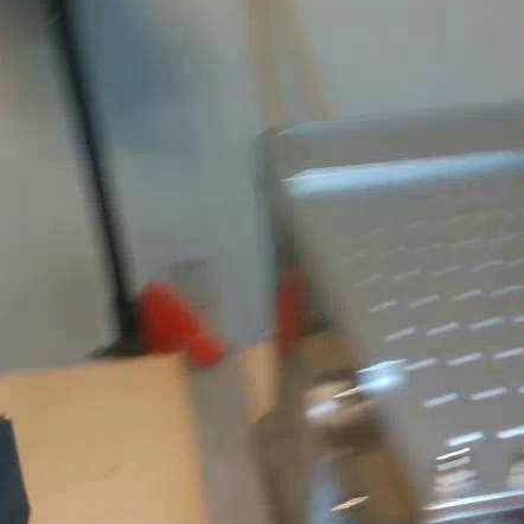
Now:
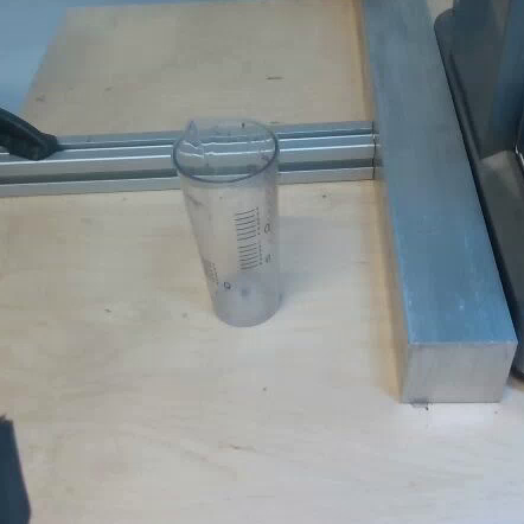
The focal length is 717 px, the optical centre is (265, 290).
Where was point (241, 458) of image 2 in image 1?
out of view
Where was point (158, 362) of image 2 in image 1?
out of view
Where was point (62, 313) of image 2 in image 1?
out of view
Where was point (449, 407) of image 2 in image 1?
out of view
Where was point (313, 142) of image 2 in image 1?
out of view
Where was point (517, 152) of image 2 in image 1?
out of view
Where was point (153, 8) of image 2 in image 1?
out of view
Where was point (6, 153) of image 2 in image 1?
out of view
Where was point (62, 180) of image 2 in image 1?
out of view
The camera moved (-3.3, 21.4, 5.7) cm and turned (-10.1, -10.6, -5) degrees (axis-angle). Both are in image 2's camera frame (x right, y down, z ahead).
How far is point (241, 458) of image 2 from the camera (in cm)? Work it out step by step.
In image 1: out of view, so can't triangulate
Estimated depth ≈ 35.9 cm
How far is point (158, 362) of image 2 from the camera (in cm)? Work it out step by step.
In image 1: out of view, so can't triangulate
Estimated depth ≈ 40.3 cm
